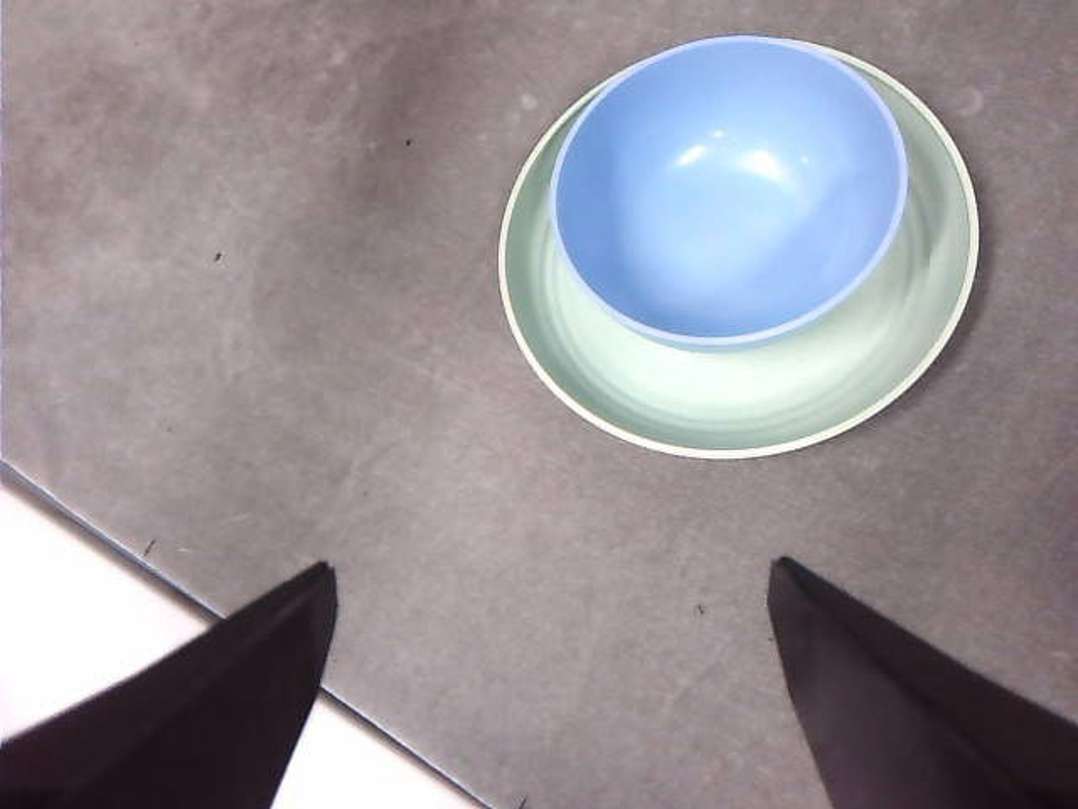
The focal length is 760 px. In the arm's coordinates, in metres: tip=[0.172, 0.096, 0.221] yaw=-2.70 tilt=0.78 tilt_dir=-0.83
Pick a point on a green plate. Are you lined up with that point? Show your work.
Green plate: at (741, 393)
Going straight down, the gripper lands at: (689, 652)
Offset right in the picture ≈ 0.029 m
Offset up in the picture ≈ 0.107 m
Picture right, in the arm's axes = (cos(yaw), sin(yaw)) = (cos(-2.70), sin(-2.70)) = (-0.904, -0.427)
Picture up, in the arm's axes = (-sin(yaw), cos(yaw)) = (0.427, -0.904)
Move = offset right × picture right + offset up × picture up = 0.029 × (-0.904, -0.427) + 0.107 × (0.427, -0.904) = (0.019, -0.109) m
New position = tip + move = (0.172, 0.096) + (0.019, -0.109) = (0.191, -0.013) m
Distance to move = √(0.019² + (-0.109)²) = 0.111 m
Lined up (within 0.02 m)? 0.111 ≥ 0.02, so no
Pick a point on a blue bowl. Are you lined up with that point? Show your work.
Blue bowl: at (728, 187)
Going straight down, the gripper lands at: (689, 652)
Offset right in the picture ≈ 0.030 m
Offset up in the picture ≈ 0.211 m
Picture right, in the arm's axes = (cos(yaw), sin(yaw)) = (cos(-2.70), sin(-2.70)) = (-0.904, -0.427)
Picture up, in the arm's axes = (-sin(yaw), cos(yaw)) = (0.427, -0.904)
Move = offset right × picture right + offset up × picture up = 0.030 × (-0.904, -0.427) + 0.211 × (0.427, -0.904) = (0.063, -0.204) m
New position = tip + move = (0.172, 0.096) + (0.063, -0.204) = (0.235, -0.108) m
Distance to move = √(0.063² + (-0.204)²) = 0.214 m
Lined up (within 0.02 m)? 0.214 ≥ 0.02, so no
